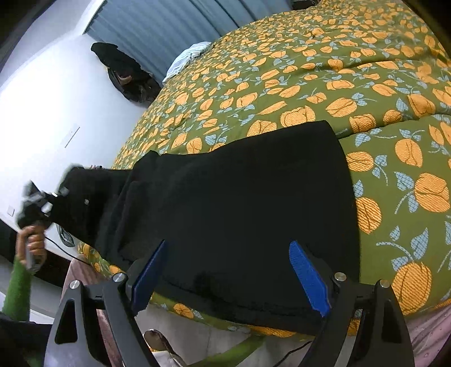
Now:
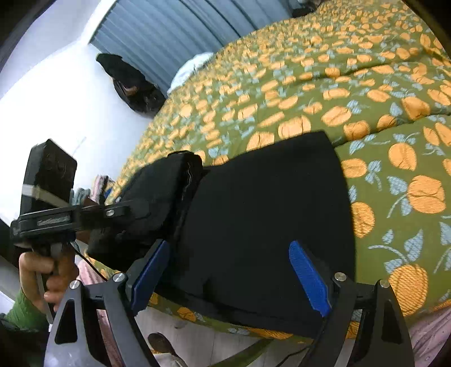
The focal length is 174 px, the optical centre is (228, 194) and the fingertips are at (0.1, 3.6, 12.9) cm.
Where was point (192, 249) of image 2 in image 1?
[190, 243]
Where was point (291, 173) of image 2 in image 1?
[296, 164]
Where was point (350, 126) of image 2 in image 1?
[356, 118]
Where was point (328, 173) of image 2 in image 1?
[332, 166]
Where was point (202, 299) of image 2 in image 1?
[200, 295]
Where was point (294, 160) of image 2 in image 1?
[299, 150]
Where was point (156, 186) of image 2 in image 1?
[151, 178]
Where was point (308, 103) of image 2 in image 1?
[311, 93]
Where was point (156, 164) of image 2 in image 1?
[150, 154]
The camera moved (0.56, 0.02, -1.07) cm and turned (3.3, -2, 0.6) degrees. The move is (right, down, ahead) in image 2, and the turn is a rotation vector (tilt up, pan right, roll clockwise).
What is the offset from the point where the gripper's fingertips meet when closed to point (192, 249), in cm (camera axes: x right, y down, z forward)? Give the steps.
Same point in image 1: (190, 243)
Lens distortion: small
Corrected for the turn = (190, 243) rotated by (-3.3, 2, -0.6) degrees = (196, 254)
Disparity in y = 254 - 249 = 5 px, too small to triangulate
Depth by eye: about 16.3 cm
Right of the camera: about -3.6 cm
Down from the camera: about 5.4 cm
Offset = (right, down, depth) - fingertips = (-3.6, 5.4, 16.3) - (0.1, 3.6, 12.9) = (-3.7, 1.8, 3.4) cm
Is that point where the fingertips would close? no
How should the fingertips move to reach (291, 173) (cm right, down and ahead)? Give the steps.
Same point in image 1: (296, 164)
Lens distortion: too large to triangulate
Depth by eye: about 14.8 cm
Right of the camera: about 5.7 cm
Down from the camera: about -1.9 cm
Offset = (right, down, depth) - fingertips = (5.7, -1.9, 14.8) - (0.1, 3.6, 12.9) = (5.6, -5.5, 1.9) cm
Is that point where the fingertips would close? no
